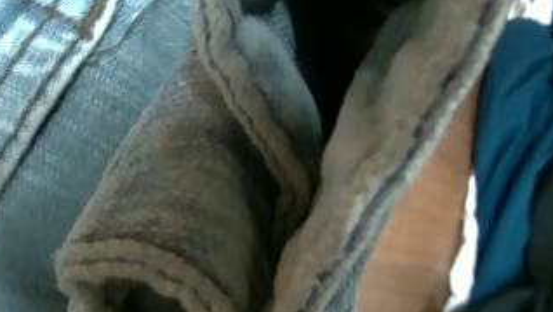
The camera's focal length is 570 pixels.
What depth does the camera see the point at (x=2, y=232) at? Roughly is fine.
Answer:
235 millimetres.
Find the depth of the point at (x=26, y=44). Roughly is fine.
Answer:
236 millimetres.
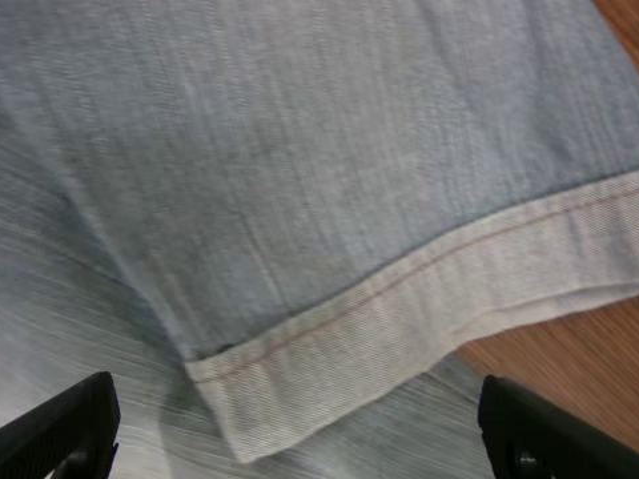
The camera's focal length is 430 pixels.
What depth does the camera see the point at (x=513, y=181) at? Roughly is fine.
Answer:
146 millimetres.
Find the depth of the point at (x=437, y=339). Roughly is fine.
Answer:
151 millimetres.
